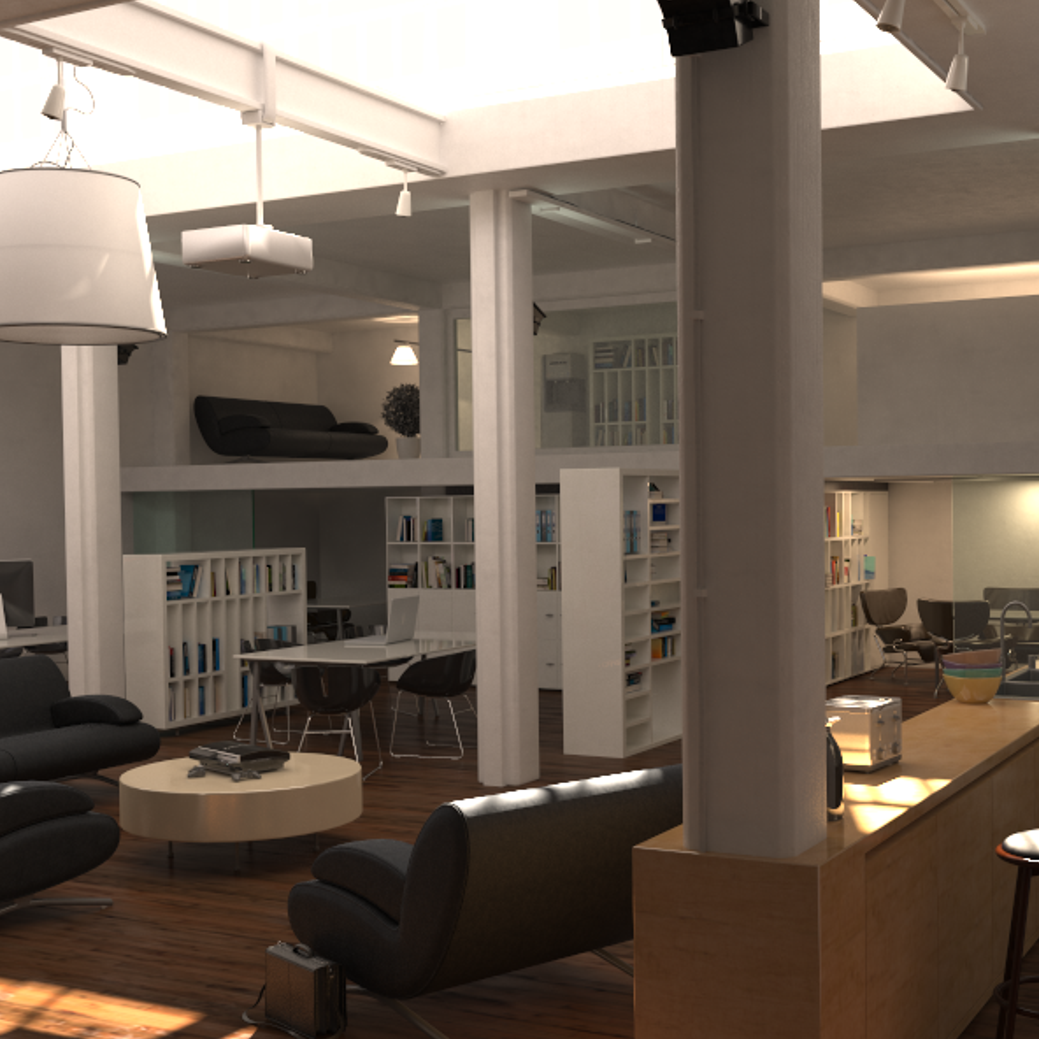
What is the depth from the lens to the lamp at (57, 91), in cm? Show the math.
Edges: (60, 58), (44, 116)
True span parallel to the image plane ~ 34.5 cm
Span in pixels = sqrt((60 - 44)**2 + (116 - 58)**2) = 60 px
Focal length ~ 1560 px
Distance = focal length * true span / span in pixels = 1560 * 34.5 / 60 = 897.0 cm
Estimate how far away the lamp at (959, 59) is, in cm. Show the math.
Edges: (962, 24), (946, 88)
True span parallel to the image plane ~ 35.5 cm
Span in pixels = sqrt((962 - 946)**2 + (88 - 24)**2) = 66 px
Distance = focal length * true span / span in pixels = 1560 * 35.5 / 66 = 839.1 cm
